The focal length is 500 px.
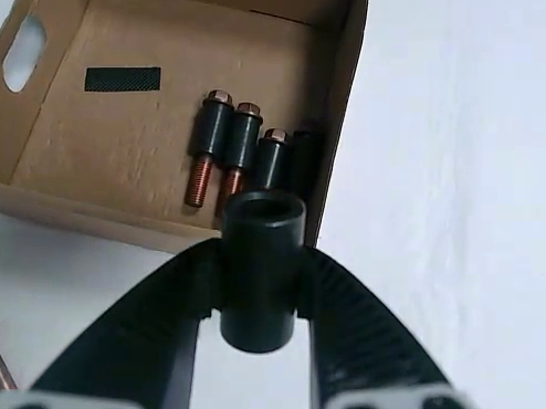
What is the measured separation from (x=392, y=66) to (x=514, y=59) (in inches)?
3.24

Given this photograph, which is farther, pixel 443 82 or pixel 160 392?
pixel 443 82

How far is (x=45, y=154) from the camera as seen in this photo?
0.311m

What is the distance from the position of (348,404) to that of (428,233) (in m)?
0.230

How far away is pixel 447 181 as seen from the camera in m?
0.306

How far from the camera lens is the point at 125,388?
84mm

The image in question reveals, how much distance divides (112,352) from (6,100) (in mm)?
254

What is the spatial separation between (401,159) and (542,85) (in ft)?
0.362

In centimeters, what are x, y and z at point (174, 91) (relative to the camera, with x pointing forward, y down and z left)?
(32.4, -7.4, 6.5)

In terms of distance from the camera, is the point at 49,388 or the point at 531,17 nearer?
the point at 49,388

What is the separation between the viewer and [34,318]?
28.1cm

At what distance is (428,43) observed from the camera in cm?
33.6

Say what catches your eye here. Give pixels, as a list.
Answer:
- black sleeve (263, 221)

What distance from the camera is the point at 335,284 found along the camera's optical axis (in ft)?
0.399

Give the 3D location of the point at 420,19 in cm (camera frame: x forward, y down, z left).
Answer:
(34.2, -12.9, -10.2)

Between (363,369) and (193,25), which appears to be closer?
(363,369)

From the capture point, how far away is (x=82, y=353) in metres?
0.093

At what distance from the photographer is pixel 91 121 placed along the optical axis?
31.8cm
